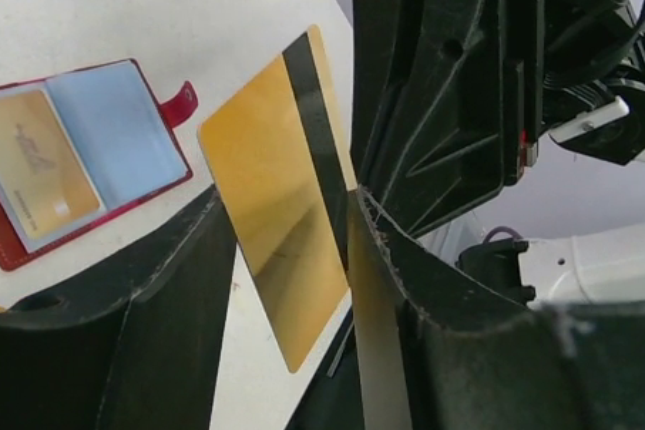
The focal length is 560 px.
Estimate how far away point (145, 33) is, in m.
0.458
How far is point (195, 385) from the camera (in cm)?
10.3
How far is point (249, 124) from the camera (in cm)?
13.5
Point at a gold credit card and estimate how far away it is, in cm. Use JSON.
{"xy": [47, 192], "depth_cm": 33.4}
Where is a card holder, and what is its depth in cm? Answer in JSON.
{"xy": [88, 107], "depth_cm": 38.0}
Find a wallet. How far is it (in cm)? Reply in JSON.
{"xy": [53, 155], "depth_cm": 34.7}
